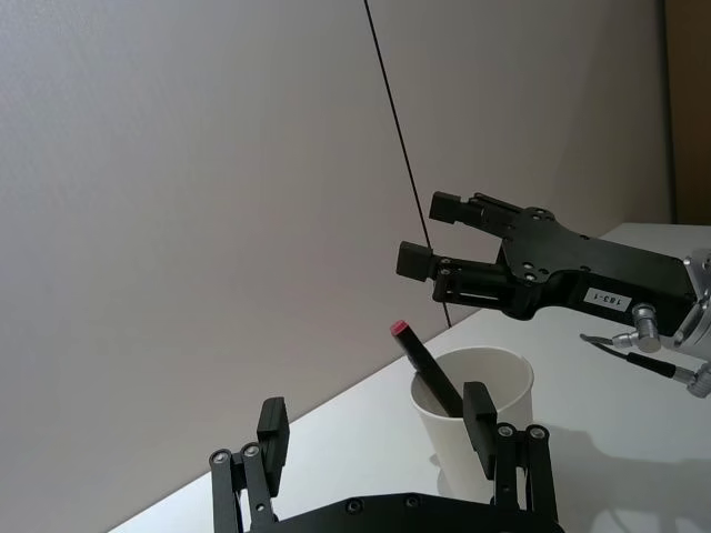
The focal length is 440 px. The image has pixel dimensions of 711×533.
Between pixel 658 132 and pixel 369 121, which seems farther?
pixel 658 132

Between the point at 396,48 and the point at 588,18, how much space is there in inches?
15.15

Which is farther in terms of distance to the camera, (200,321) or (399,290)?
(399,290)

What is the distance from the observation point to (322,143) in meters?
0.520

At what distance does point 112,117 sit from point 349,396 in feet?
1.336

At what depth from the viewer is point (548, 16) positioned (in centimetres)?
65.9

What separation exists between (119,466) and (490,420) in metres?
0.449

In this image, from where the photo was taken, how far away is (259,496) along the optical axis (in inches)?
5.69

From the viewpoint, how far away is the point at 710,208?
80.0 cm

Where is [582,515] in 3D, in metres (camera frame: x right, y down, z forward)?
(0.167, 0.181, 0.317)

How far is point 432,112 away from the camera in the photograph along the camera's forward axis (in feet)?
1.947

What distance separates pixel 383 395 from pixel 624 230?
0.563 m

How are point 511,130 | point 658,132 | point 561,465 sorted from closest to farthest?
1. point 561,465
2. point 511,130
3. point 658,132

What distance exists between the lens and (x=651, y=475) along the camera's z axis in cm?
33.3

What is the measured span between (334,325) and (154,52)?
364 mm

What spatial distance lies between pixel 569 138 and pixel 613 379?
457 mm

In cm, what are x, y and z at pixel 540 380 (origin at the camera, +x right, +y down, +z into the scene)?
(19.8, 11.9, 46.4)

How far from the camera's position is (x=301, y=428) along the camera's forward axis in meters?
0.529

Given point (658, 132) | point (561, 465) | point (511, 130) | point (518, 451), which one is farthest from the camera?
point (658, 132)

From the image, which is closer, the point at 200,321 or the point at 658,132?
the point at 200,321

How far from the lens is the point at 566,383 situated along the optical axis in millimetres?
448

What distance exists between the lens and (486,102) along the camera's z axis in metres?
0.637

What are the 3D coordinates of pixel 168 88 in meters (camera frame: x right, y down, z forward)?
(-0.182, -0.176, 0.423)
